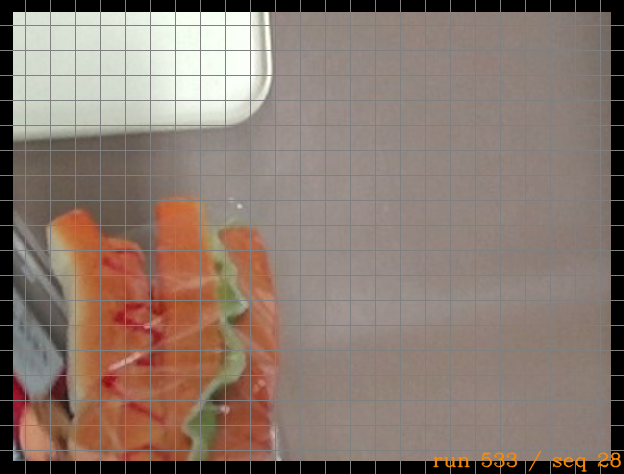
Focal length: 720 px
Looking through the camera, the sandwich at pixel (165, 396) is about 129 millimetres away.
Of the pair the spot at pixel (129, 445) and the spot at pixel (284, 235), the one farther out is the spot at pixel (284, 235).
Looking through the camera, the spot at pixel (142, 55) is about 445 millimetres away.
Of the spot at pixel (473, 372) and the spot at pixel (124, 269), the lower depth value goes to the spot at pixel (124, 269).
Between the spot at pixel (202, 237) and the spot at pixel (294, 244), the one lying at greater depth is the spot at pixel (294, 244).
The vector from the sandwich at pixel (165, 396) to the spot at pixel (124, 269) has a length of 40 millimetres.
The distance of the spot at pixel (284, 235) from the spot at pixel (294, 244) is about 9 millimetres.
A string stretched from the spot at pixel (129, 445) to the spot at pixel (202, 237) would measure 59 millimetres.
